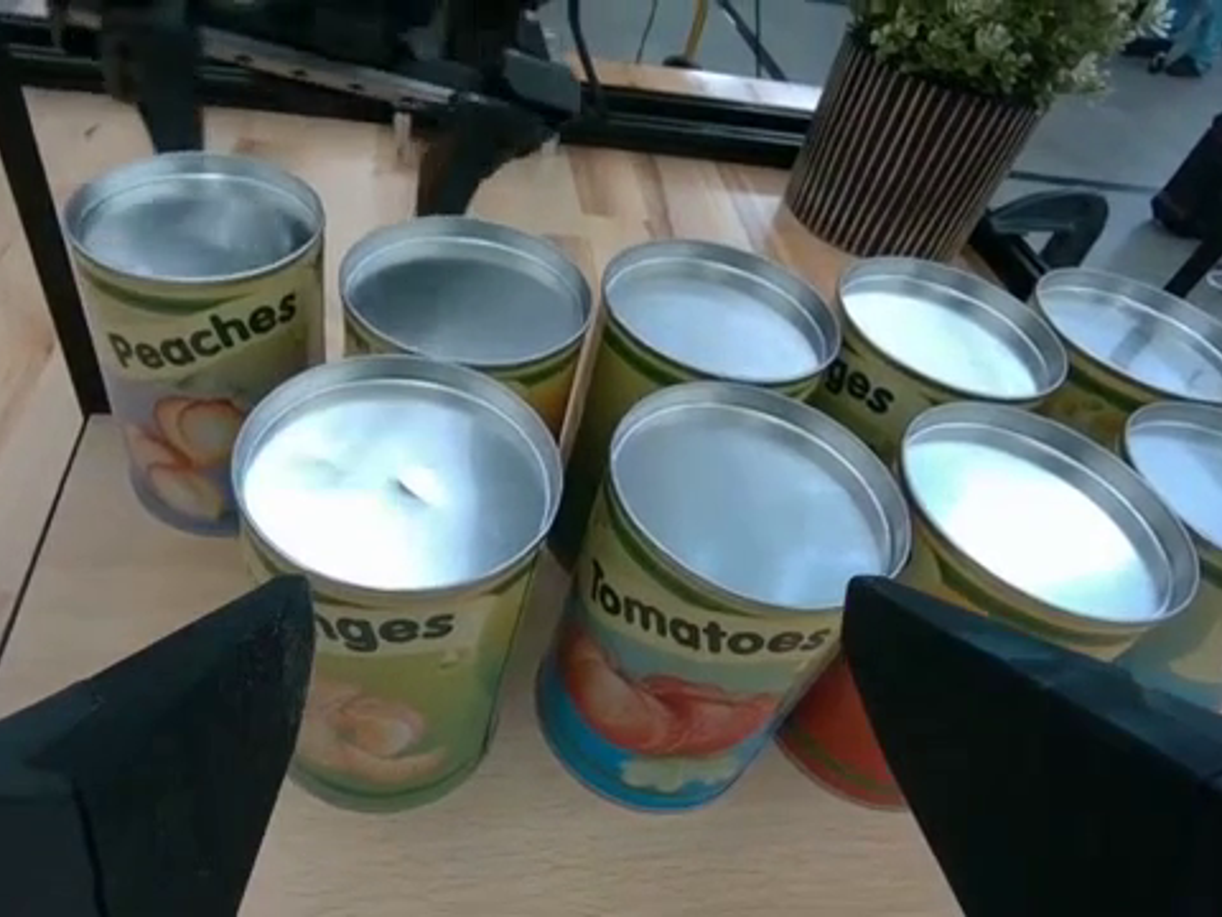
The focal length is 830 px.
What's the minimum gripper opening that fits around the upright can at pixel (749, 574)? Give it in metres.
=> Somewhere near 0.065 metres.
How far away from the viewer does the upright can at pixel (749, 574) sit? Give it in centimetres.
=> It's roughly 17.2 centimetres from the lens.
